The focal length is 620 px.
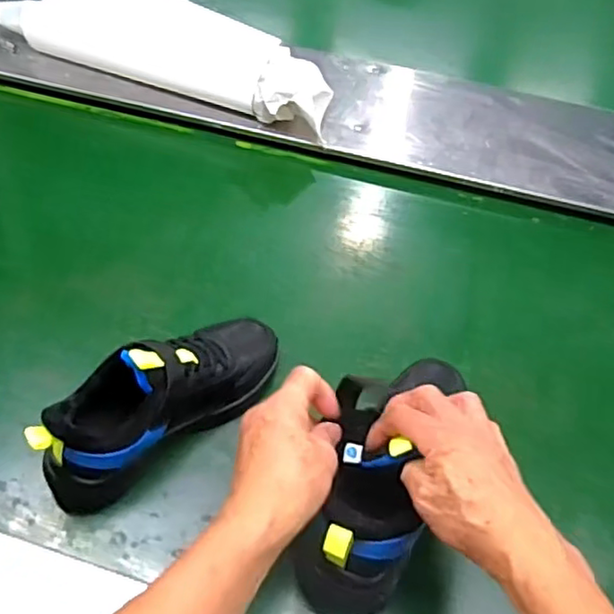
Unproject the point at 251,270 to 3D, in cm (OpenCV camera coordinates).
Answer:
(-6.7, -4.6, 71.9)

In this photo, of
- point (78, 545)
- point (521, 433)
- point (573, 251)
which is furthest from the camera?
point (573, 251)

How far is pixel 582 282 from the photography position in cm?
76.8

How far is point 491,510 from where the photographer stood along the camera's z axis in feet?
1.379

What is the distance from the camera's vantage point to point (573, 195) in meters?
0.841

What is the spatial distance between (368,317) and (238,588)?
1.274 ft

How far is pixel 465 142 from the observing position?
0.871 meters

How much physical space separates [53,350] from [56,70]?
1.621ft

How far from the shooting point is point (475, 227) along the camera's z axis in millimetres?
803

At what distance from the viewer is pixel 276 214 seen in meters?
0.768

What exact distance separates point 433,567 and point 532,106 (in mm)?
696

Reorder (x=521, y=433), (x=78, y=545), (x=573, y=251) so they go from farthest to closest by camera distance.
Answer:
1. (x=573, y=251)
2. (x=521, y=433)
3. (x=78, y=545)

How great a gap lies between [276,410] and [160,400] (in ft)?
0.332

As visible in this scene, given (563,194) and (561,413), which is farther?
(563,194)

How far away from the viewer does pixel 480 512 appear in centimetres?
41.9

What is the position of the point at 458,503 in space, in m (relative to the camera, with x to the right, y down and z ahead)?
(0.096, 0.124, 0.426)

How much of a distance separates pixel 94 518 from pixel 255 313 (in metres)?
0.259

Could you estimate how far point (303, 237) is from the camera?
29.86 inches

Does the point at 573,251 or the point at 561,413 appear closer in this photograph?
the point at 561,413

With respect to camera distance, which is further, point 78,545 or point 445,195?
point 445,195

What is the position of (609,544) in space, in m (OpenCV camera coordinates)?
(0.254, 0.197, 0.570)

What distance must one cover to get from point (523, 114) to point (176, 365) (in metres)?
0.694

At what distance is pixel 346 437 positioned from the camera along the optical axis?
0.533 meters
